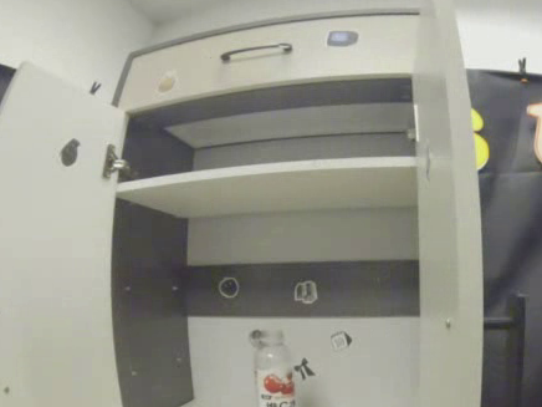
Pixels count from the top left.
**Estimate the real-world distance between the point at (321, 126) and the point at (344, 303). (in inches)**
around 15.3 inches

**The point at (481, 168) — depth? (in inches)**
around 38.0 inches

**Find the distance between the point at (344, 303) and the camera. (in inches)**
around 27.4 inches

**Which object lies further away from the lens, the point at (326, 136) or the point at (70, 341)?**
the point at (326, 136)

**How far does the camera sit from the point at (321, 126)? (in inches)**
around 30.1 inches

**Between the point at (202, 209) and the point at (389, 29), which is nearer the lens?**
the point at (389, 29)

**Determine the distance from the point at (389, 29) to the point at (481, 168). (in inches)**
around 23.5 inches

